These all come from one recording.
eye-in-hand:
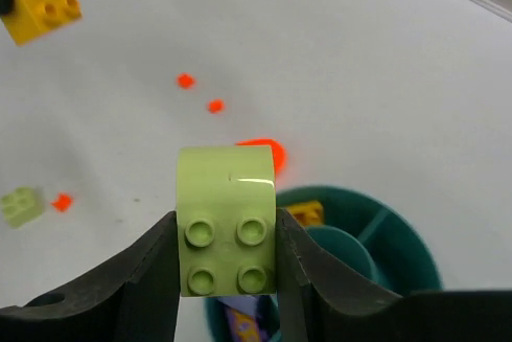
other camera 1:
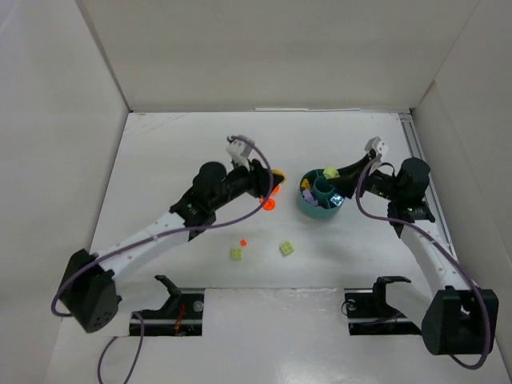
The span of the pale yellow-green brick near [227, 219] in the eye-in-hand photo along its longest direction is 4.9 centimeters.
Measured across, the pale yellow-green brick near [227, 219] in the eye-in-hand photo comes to 3.1 centimeters.
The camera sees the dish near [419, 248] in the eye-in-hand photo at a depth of 26.4 centimeters.
